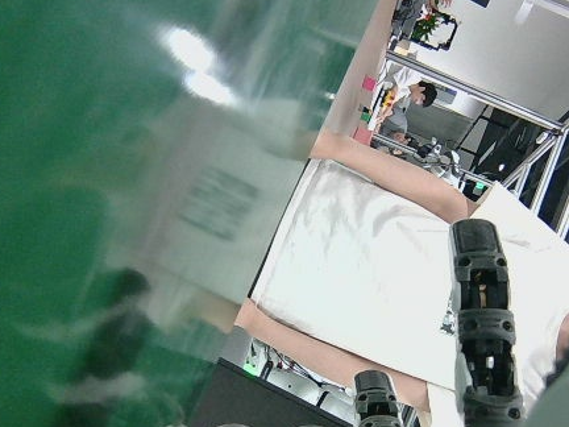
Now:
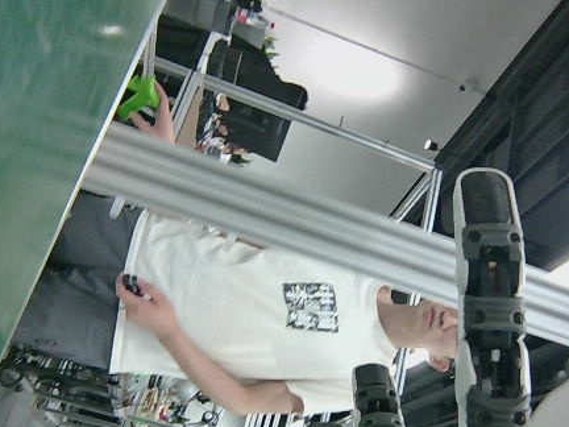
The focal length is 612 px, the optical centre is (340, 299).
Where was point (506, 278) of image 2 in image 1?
moved
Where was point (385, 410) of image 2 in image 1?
on the gripper
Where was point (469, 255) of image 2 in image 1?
moved
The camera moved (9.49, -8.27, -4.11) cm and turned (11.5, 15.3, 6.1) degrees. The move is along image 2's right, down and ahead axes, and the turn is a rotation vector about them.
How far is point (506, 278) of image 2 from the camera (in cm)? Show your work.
In image 1: it moved, so can't triangulate
Depth by eye ≈ 17.7 cm
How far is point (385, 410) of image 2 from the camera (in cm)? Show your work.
In image 1: it moves with the camera, so can't triangulate
Depth by eye ≈ 22.9 cm
